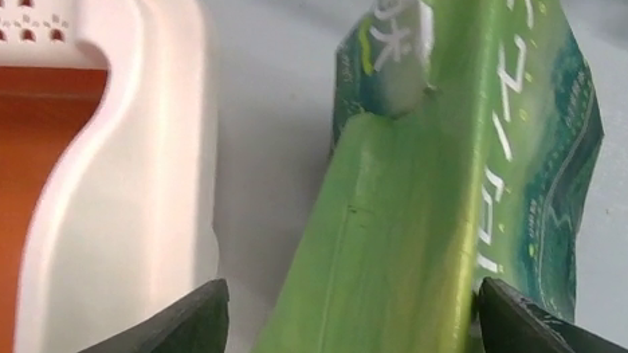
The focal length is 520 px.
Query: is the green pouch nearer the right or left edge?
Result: Right.
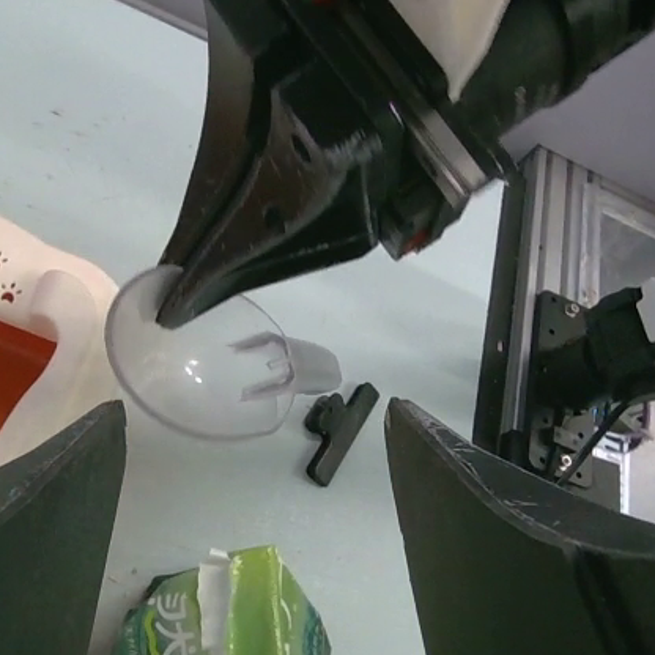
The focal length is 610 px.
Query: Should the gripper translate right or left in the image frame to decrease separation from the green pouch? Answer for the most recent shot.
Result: Left.
